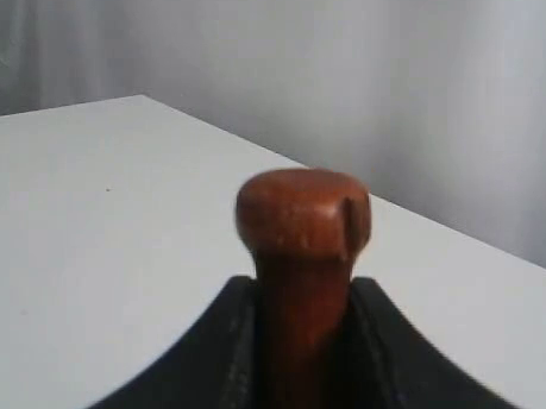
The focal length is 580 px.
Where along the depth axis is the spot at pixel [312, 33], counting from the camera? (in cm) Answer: 67.6
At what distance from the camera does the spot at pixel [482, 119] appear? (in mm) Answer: 555
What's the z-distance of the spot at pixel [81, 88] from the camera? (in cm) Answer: 119.9
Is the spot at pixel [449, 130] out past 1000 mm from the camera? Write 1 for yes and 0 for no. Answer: 0
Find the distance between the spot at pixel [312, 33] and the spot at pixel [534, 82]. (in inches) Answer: 10.5
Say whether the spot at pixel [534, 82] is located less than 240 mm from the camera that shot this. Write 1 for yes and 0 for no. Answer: 0
